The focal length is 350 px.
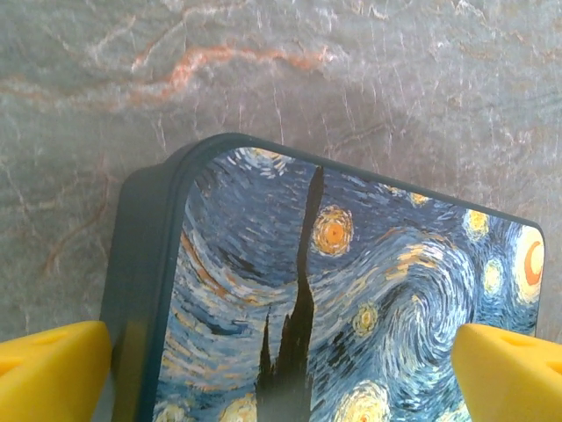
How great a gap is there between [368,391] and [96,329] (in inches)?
2.96

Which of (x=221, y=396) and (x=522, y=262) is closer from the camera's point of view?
(x=221, y=396)

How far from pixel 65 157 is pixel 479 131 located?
27.6 centimetres

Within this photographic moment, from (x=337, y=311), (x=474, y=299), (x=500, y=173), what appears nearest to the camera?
(x=337, y=311)

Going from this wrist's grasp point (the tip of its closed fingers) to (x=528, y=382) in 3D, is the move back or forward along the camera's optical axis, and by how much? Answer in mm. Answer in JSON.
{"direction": "back", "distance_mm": 26}

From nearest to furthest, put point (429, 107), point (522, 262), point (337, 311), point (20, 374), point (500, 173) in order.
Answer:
point (20, 374), point (337, 311), point (522, 262), point (429, 107), point (500, 173)

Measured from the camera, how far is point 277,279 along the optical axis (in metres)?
0.088

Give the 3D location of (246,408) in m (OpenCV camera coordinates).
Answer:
(-0.008, 0.049, 0.085)

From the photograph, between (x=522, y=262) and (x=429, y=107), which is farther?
(x=429, y=107)

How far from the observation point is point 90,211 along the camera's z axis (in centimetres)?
12.1

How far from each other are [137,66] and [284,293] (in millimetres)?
100

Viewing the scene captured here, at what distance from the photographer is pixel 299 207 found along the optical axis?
0.281 ft

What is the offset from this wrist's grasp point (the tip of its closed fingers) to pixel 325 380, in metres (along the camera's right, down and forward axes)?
(0.012, 0.012, 0.001)

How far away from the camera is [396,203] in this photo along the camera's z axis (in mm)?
98

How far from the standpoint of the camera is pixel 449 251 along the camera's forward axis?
112 mm

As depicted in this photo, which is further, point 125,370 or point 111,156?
point 111,156

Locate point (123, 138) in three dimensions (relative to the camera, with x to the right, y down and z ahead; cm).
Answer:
(-5.6, -2.7, 12.6)

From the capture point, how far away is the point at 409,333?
105 millimetres

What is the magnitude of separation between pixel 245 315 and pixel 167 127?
0.085 m

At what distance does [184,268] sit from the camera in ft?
0.256

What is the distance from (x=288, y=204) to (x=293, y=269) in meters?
0.017

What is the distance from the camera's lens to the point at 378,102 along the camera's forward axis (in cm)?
20.1

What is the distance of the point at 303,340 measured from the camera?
92mm

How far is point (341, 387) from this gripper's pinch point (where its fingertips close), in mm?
22

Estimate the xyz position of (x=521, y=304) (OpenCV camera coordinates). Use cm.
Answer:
(10.3, 3.9, 14.3)

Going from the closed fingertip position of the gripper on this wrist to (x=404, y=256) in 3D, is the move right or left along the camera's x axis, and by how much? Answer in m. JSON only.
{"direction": "right", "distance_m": 0.036}
